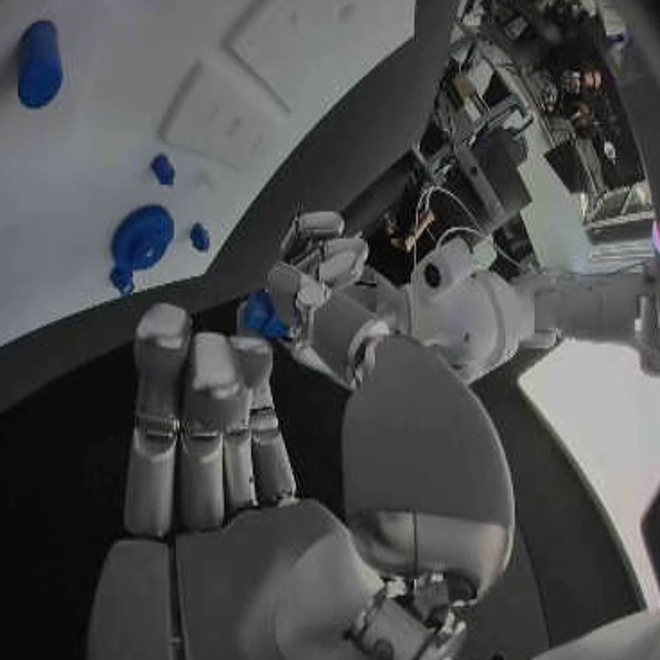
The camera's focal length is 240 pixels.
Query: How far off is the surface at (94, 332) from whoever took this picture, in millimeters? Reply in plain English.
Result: The camera sees the surface at (94, 332) at a depth of 206 mm.
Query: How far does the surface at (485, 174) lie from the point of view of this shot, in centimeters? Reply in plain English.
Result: The estimated depth of the surface at (485, 174) from the camera is 102.9 cm.
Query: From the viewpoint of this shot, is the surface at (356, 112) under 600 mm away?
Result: yes
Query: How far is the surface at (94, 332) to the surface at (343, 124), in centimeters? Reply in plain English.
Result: Between the surface at (94, 332) and the surface at (343, 124), the distance is 39.2 cm.
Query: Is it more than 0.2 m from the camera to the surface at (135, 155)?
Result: no
